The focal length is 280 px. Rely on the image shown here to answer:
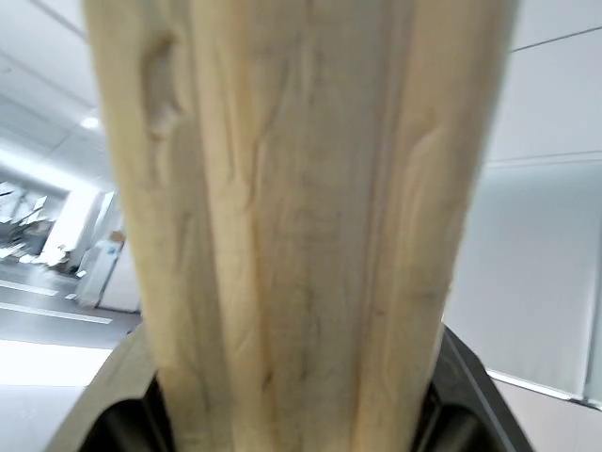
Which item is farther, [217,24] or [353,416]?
[353,416]

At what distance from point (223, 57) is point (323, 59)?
0.014 meters

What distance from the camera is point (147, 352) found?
6.4 cm

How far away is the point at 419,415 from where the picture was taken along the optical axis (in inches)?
2.39

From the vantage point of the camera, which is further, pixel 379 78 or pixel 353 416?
pixel 353 416

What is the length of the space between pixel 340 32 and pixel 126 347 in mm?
74

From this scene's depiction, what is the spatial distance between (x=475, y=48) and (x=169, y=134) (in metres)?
0.045

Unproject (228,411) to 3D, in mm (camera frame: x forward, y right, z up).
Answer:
(61, -16, -35)

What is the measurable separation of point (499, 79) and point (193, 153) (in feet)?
0.149

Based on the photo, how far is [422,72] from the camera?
40 mm

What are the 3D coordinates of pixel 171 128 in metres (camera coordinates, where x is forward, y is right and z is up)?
(0.043, -0.019, 0.018)

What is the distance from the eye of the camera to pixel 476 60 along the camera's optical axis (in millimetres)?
39

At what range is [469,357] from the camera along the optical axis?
65 mm

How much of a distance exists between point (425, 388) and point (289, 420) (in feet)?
0.098

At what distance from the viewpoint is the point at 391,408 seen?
6.1cm

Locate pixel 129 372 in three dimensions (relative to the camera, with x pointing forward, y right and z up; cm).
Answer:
(6.1, -3.6, -2.7)

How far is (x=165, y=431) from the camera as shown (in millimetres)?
61

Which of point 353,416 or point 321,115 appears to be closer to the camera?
point 321,115

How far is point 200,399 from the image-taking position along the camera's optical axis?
0.199ft

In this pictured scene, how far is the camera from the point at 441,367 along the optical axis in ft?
0.207
